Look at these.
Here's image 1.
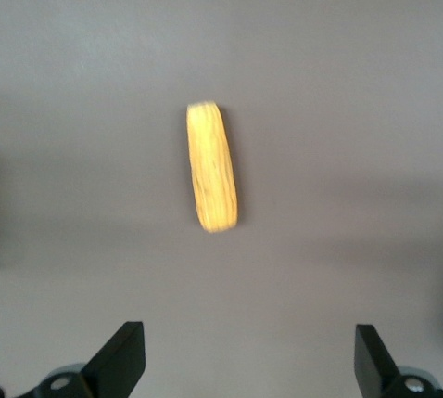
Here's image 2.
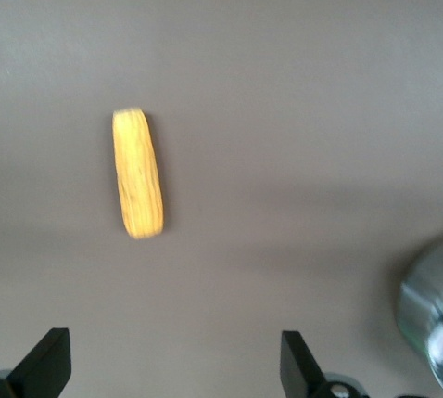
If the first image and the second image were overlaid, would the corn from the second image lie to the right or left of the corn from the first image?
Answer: left
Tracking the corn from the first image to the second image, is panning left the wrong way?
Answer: no
